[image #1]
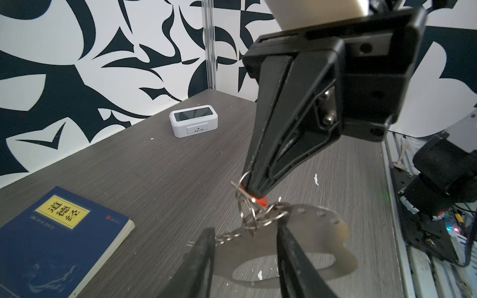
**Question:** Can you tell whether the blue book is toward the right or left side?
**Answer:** Left

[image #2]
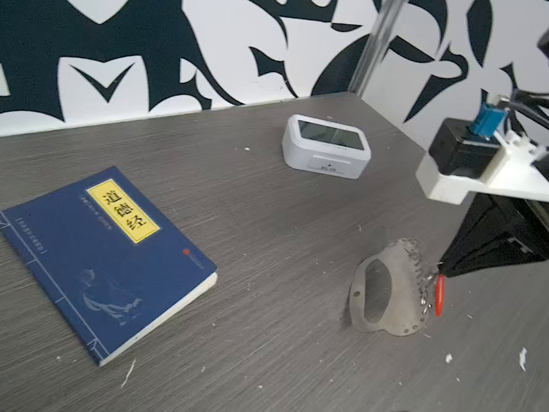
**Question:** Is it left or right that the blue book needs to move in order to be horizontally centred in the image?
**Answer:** Right

